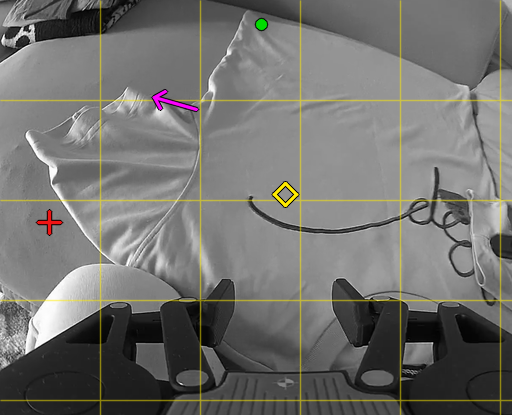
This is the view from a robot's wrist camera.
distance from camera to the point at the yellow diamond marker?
The estimated depth of the point at the yellow diamond marker from the camera is 10.1 inches.

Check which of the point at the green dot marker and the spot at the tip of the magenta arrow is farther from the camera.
Of the point at the green dot marker and the spot at the tip of the magenta arrow, the one farther from the camera is the point at the green dot marker.

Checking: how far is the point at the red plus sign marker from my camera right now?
The point at the red plus sign marker has a depth from the camera of 8.2 inches.

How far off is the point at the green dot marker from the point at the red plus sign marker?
The distance of the point at the red plus sign marker from the point at the green dot marker is about 17.6 inches.

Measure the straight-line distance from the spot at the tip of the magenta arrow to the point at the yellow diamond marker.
The actual distance between the spot at the tip of the magenta arrow and the point at the yellow diamond marker is close to 6.7 inches.

